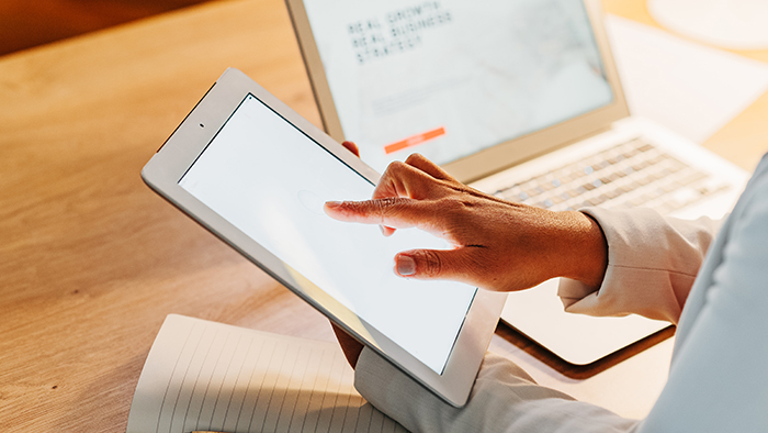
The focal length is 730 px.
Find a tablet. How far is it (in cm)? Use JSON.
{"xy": [309, 247], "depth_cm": 41.9}
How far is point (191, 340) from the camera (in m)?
0.437
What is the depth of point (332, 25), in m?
0.576
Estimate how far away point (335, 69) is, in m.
0.577
